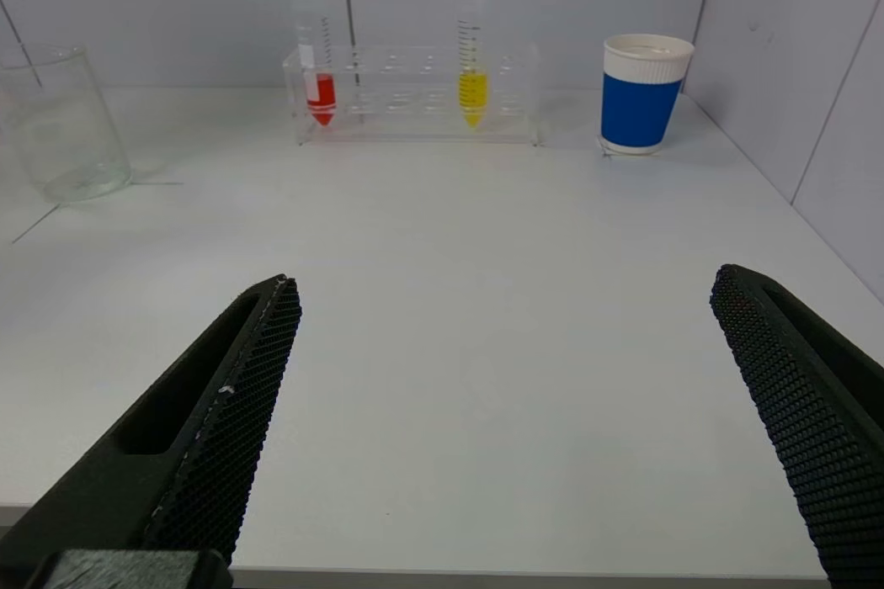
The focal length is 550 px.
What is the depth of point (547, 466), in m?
0.249
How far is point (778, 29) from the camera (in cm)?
46.6
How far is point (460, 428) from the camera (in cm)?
26.7
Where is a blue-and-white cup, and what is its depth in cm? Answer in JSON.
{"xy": [648, 57], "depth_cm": 45.7}
